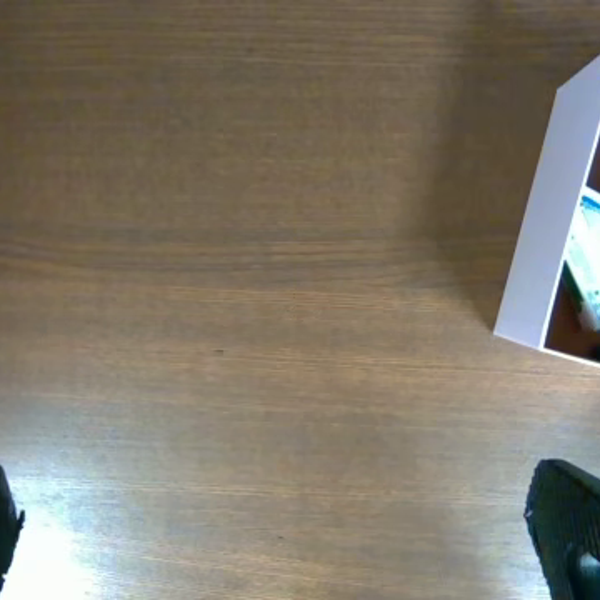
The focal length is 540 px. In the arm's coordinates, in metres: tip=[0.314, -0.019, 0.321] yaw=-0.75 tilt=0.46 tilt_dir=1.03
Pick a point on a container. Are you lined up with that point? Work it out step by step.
Container: at (547, 210)
Going straight down, the gripper lands at: (321, 339)
Error right in the image ≈ 0.151 m
Error up in the image ≈ 0.093 m
Image right, in the arm's axes = (cos(yaw), sin(yaw)) = (cos(-0.75), sin(-0.75)) = (0.732, -0.682)
Image up, in the arm's axes = (-sin(yaw), cos(yaw)) = (0.682, 0.732)
Move = error right · image right + error up · image up = 0.151 · (0.732, -0.682) + 0.093 · (0.682, 0.732) = (0.174, -0.035) m
New position = tip + move = (0.314, -0.019) + (0.174, -0.035) = (0.488, -0.054) m
Length of the move = √(0.174² + (-0.035)²) = 0.177 m
Lined up (within 0.02 m)? 0.177 ≥ 0.02, so no
